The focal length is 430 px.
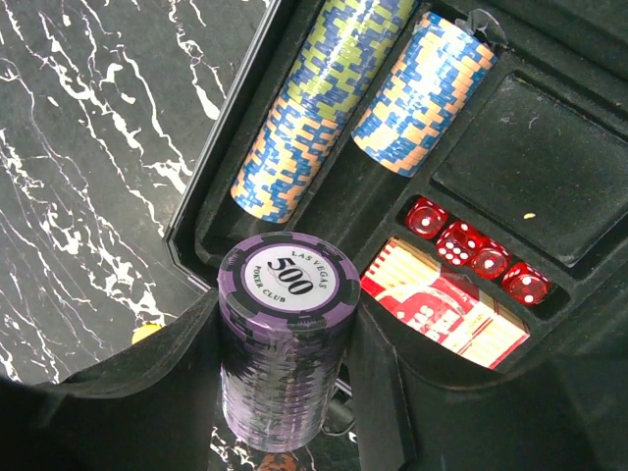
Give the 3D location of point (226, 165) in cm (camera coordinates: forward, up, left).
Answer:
(24.9, 4.1, 5.2)

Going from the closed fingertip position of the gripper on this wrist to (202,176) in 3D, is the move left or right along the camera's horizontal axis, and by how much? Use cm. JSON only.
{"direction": "left", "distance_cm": 4.8}

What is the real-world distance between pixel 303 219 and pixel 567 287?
0.149 metres

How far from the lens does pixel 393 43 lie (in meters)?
0.210

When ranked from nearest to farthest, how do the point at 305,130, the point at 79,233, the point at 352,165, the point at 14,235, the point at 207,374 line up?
1. the point at 207,374
2. the point at 305,130
3. the point at 352,165
4. the point at 79,233
5. the point at 14,235

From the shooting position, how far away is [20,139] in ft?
1.085

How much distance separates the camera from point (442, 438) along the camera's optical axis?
0.187 ft

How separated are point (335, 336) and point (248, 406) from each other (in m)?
0.040

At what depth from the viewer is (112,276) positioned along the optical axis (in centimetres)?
35.0

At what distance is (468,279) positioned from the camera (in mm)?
246

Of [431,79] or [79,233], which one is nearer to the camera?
[431,79]

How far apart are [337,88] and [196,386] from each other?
0.159 m

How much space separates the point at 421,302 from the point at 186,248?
146mm

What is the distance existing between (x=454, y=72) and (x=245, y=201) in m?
0.124

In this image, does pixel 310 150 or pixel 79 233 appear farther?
pixel 79 233

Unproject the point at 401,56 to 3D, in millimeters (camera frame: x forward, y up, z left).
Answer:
(204, 85, -41)

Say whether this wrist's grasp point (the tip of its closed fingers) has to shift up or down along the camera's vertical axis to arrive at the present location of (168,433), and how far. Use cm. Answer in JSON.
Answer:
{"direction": "down", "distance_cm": 1.7}

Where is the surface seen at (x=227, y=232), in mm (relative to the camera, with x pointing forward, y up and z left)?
(280, 2, 58)

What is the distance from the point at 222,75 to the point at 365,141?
11.5cm

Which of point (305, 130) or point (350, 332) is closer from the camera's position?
point (350, 332)

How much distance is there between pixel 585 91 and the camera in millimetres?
191

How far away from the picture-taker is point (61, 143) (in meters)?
0.321

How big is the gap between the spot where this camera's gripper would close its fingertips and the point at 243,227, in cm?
13.9

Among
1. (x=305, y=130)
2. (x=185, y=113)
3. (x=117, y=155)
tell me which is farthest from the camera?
(x=117, y=155)

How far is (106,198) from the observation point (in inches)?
12.82

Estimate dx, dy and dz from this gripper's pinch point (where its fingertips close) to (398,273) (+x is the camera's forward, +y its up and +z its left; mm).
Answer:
(96, -2, -63)

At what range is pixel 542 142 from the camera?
226mm
